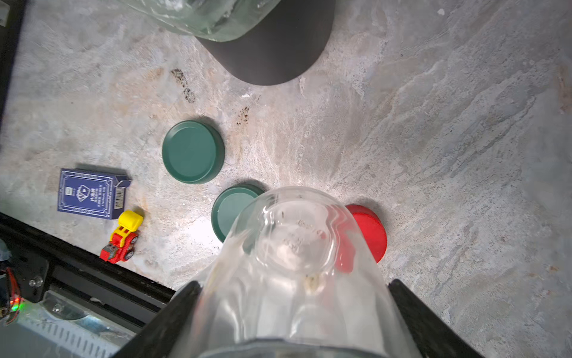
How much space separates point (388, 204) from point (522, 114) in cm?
19.4

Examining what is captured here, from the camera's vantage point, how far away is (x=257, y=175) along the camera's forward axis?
0.928 feet

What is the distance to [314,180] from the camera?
27.6cm

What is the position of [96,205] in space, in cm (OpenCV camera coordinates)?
(-27.5, 3.7, 28.2)

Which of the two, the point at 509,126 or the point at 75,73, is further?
the point at 75,73

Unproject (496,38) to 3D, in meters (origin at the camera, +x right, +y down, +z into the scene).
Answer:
(0.258, -0.162, 0.252)

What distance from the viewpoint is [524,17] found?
249 mm

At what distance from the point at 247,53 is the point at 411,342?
23.3 cm

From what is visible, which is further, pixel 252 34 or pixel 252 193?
pixel 252 193

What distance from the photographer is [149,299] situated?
0.295 m

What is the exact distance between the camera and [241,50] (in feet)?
0.646

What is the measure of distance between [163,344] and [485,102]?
37.3 centimetres

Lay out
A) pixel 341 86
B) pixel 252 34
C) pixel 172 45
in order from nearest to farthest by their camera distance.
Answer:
pixel 252 34
pixel 341 86
pixel 172 45

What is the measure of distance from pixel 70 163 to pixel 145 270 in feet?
0.635

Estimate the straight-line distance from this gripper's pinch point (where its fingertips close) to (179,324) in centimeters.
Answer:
4.7

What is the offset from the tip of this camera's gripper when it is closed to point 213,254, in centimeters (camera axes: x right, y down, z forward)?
(-11.3, 5.4, 19.5)

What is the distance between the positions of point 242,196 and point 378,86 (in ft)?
0.739

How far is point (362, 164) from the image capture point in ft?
0.885

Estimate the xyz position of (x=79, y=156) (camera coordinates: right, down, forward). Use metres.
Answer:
(-0.324, -0.029, 0.306)

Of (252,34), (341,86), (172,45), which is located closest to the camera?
(252,34)

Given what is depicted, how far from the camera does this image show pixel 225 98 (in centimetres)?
28.5

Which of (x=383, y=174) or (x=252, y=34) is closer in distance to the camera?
(x=252, y=34)

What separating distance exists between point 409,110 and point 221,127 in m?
0.255

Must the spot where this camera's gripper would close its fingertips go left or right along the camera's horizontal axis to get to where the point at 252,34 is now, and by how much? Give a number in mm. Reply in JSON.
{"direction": "left", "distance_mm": 34}

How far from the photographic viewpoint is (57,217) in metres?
0.309

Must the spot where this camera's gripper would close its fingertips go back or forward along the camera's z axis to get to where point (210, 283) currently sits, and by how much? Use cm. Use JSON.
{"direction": "back", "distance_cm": 1.8}

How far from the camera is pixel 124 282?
300mm
